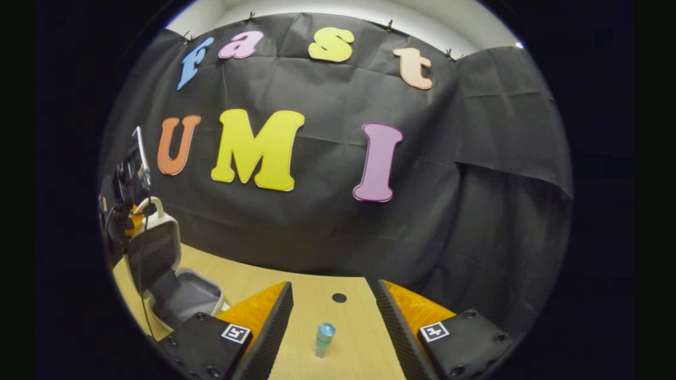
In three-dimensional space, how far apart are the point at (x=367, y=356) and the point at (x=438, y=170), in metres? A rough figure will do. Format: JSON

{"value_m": 0.89}

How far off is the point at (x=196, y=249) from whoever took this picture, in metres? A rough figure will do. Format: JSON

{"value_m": 0.71}

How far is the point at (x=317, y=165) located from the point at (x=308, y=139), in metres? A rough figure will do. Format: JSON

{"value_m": 0.12}

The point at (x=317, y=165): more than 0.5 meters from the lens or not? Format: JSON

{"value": true}

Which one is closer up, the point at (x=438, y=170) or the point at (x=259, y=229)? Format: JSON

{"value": "point at (x=259, y=229)"}

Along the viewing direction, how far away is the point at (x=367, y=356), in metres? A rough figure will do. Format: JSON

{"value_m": 0.36}

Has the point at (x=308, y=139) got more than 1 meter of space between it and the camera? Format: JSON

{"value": false}

